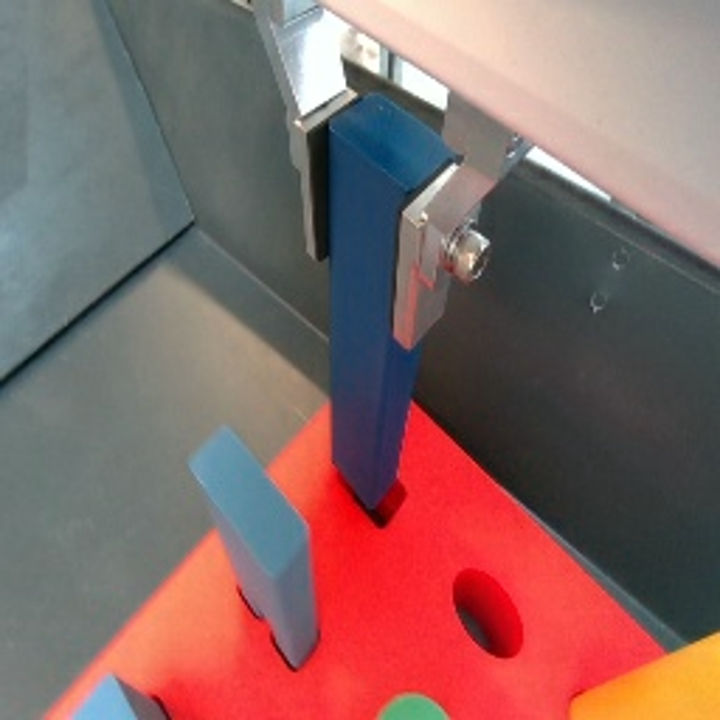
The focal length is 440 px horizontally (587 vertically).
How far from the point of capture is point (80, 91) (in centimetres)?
36.1

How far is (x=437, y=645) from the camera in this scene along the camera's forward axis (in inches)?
8.19

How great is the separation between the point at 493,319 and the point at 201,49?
0.27 meters

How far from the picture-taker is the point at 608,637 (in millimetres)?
212

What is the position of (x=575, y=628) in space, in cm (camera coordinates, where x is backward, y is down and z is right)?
(-21.4, 9.9, 11.0)

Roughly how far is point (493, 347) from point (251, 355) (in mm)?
181

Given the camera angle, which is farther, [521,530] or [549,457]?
[549,457]

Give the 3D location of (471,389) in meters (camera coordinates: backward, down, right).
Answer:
(-0.294, 0.015, 0.080)

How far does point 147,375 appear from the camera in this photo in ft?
1.09

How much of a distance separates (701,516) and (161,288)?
15.43 inches

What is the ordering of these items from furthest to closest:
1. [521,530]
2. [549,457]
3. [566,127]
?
1. [549,457]
2. [521,530]
3. [566,127]

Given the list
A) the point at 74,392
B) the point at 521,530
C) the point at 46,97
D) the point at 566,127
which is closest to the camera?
the point at 566,127

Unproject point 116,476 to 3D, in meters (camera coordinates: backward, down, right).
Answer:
(-0.293, 0.059, -0.158)

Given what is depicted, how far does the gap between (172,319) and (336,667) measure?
0.811 feet

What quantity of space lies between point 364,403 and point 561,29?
139 millimetres

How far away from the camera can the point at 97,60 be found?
370mm

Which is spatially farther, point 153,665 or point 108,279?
point 108,279

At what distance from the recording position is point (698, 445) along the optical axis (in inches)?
8.82

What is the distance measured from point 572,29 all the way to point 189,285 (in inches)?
14.10

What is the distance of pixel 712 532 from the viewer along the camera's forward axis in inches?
9.17

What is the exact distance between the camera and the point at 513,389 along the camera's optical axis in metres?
0.28

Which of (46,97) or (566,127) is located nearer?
(566,127)

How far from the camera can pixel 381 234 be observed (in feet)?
0.44
